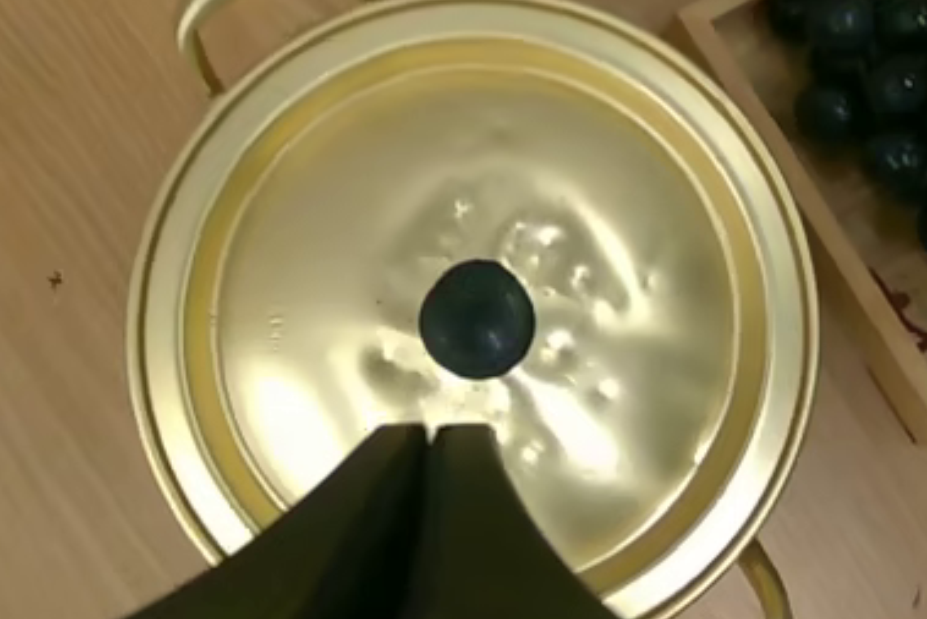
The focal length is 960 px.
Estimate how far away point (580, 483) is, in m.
0.23
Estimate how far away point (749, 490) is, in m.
0.23
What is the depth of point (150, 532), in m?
0.29
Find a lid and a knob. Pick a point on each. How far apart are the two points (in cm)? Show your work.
Lid: pixel (353, 238), depth ≈ 23.8 cm
Knob: pixel (473, 316), depth ≈ 21.0 cm
Difference across the image ≈ 3.6 cm
Depth difference = 23.8 - 21.0 = 2.8 cm
Straight-line distance = sqrt(difference across the image^2 + depth difference^2) = sqrt(3.6^2 + 2.8^2) = 4.6 cm
